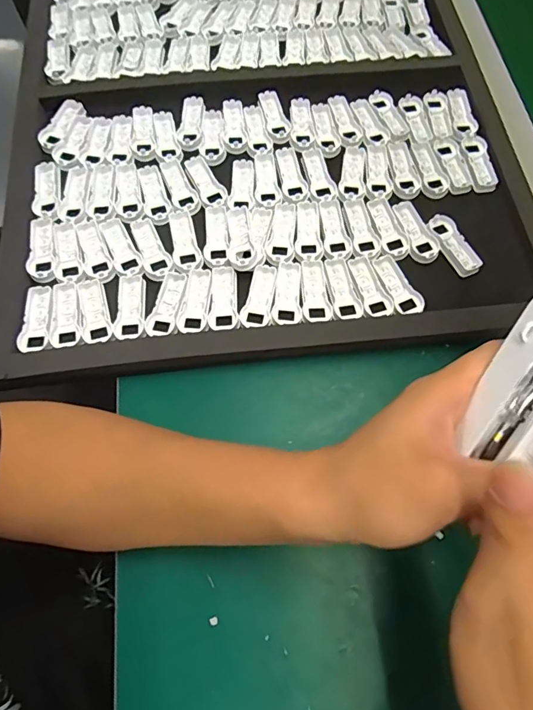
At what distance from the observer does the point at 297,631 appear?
289 millimetres

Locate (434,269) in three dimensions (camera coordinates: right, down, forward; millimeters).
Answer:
(134, -68, 367)

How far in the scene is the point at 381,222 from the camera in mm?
379

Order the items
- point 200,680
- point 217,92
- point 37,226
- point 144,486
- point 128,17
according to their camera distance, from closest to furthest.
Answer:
point 144,486, point 200,680, point 37,226, point 217,92, point 128,17

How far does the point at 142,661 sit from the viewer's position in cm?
28.4

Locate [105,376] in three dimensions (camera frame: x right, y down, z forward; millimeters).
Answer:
(-116, 15, 342)

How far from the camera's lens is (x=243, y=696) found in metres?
0.280

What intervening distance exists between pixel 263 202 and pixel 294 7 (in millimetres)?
250

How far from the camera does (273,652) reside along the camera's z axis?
0.286 metres

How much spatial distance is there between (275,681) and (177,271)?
0.279 meters

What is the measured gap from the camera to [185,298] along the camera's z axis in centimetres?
35.5

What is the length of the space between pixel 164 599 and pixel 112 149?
35.6 cm

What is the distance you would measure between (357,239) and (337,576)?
246 millimetres

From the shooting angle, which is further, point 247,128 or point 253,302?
point 247,128

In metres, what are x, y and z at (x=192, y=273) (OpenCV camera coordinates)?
(-0.057, -0.064, 0.363)

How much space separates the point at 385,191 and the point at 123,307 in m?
0.235

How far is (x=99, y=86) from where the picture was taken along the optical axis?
43.1 cm

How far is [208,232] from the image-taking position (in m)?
0.376

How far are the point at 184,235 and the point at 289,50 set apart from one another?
232 mm

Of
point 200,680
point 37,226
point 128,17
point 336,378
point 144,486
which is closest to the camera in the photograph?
point 144,486

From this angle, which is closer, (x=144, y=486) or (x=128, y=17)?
(x=144, y=486)

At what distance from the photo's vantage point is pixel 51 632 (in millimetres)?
388

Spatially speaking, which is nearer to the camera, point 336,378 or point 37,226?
point 336,378
